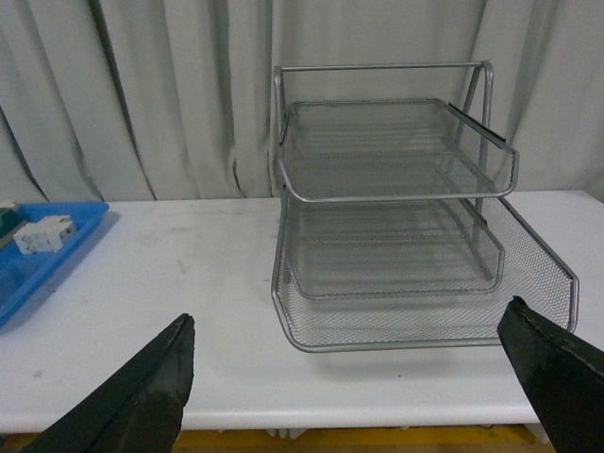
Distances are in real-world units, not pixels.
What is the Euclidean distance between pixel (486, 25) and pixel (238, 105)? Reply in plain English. Approximately 0.412 m.
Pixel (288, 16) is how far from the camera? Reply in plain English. It's about 0.575 m away.
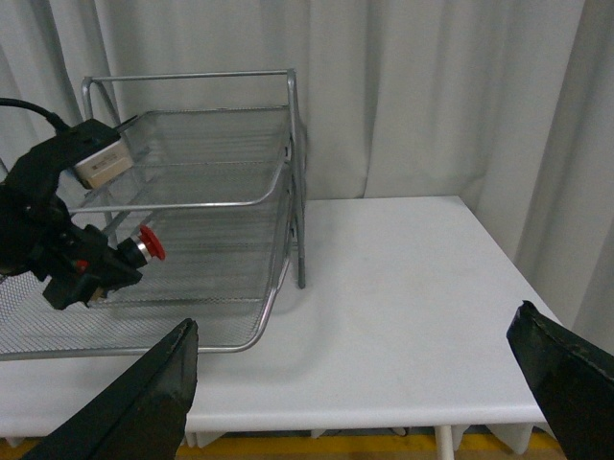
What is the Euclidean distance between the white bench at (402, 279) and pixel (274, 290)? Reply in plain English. Approximately 0.243 m.
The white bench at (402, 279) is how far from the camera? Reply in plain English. It's about 0.538 m away.
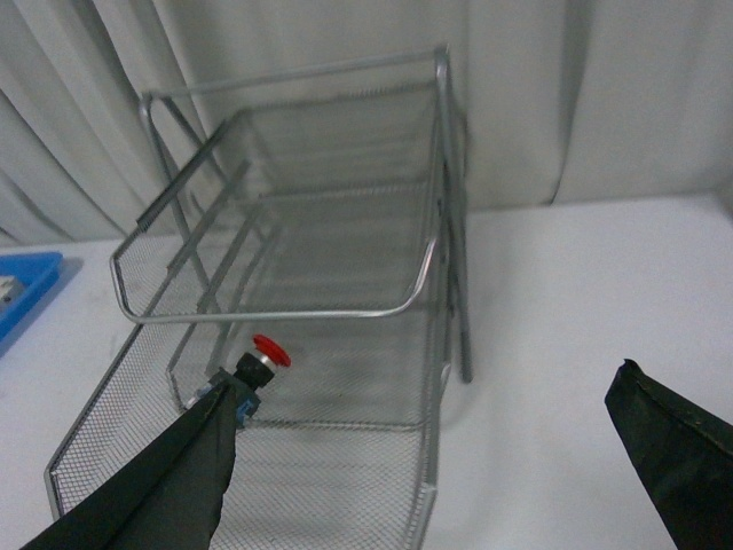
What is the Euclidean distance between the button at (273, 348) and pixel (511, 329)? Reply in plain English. Approximately 0.254 m.
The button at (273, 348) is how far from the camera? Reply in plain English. It's about 0.349 m away.
